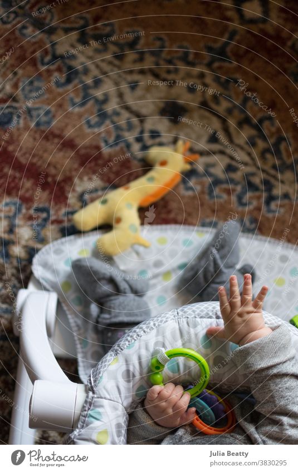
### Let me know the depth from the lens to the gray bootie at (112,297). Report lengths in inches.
42.3 inches.

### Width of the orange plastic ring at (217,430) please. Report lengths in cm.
Looks like 5.1 centimeters.

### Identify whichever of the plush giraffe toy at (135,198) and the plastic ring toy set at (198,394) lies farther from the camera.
My answer is the plush giraffe toy.

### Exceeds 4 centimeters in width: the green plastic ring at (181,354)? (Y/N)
Y

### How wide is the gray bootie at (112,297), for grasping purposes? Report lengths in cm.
About 6.7 centimeters, judging by the image.

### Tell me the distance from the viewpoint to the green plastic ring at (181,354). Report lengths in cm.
It's 91.1 centimeters away.

